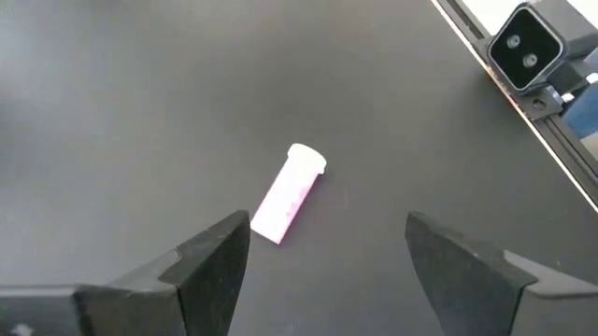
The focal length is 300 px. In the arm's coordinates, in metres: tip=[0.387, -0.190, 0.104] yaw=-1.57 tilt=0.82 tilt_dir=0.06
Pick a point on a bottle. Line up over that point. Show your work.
Bottle: at (291, 191)
Where the gripper would land: (327, 266)
Offset right in the image ~ -0.021 m
Offset up in the image ~ 0.043 m
Image right, in the arm's axes = (cos(yaw), sin(yaw)) = (cos(-1.57), sin(-1.57)) = (0.001, -1.000)
Image up, in the arm's axes = (-sin(yaw), cos(yaw)) = (1.000, 0.001)
Move = offset right * image right + offset up * image up = -0.021 * (0.001, -1.000) + 0.043 * (1.000, 0.001) = (0.043, 0.021) m
Goal = tip + move = (0.387, -0.190) + (0.043, 0.021) = (0.430, -0.169) m
Length of the move = sqrt(0.043**2 + 0.021**2) = 0.048 m
Lined up to begin with (within 0.02 m)? 0.048 >= 0.02, so no
